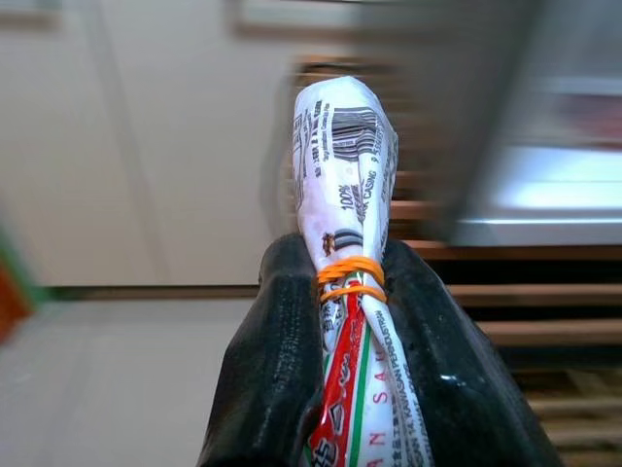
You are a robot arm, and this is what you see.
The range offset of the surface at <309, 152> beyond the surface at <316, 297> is 1.1 inches.
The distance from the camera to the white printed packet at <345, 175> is 3.5 inches.
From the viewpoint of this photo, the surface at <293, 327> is 2.4 inches away.
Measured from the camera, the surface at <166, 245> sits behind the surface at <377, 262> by 29.1 inches.
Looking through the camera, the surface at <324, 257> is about 3.1 inches away.
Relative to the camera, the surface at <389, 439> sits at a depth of 2.3 inches.
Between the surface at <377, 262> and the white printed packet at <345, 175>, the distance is 0.9 inches.
